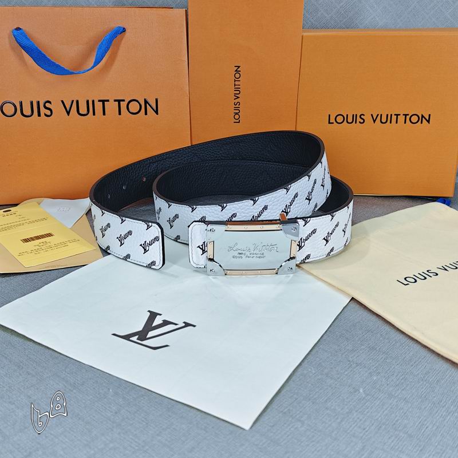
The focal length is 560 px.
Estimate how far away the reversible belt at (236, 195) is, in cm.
53.9
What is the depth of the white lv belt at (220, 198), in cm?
53.9
